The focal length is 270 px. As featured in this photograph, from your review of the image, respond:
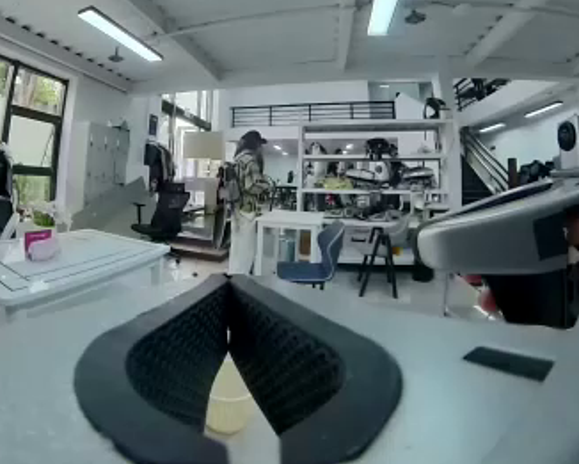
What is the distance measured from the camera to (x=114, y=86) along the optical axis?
344.8cm

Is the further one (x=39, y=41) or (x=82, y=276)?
(x=39, y=41)

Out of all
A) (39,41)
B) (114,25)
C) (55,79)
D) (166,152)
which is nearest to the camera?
(114,25)

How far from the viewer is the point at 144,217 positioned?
155.58 inches

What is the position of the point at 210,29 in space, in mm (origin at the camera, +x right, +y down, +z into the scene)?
(-835, -2289, 2384)

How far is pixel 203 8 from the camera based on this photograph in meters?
1.940

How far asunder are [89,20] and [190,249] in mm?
3071

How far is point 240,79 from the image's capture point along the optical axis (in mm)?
3656

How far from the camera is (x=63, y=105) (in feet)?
9.372

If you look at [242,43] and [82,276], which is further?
[242,43]

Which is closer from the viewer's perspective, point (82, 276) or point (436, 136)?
point (82, 276)

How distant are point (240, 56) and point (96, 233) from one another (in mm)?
3188

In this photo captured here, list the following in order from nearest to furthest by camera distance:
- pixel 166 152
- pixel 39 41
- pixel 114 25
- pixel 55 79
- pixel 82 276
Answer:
pixel 82 276 < pixel 114 25 < pixel 39 41 < pixel 55 79 < pixel 166 152

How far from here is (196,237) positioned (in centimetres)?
411.1

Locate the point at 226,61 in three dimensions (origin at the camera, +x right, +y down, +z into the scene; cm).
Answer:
(-85.9, -247.7, 332.1)

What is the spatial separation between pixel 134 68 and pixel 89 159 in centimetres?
172.6

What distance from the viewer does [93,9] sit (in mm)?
1292

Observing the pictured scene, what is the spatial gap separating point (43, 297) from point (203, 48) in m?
3.491

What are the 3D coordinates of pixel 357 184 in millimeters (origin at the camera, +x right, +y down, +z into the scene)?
(864, -567, 3400)

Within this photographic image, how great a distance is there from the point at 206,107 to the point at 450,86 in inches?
181.33

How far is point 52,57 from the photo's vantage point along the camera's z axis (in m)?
2.143

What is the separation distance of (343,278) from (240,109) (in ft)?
13.557

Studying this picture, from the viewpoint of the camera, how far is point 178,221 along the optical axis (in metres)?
3.435
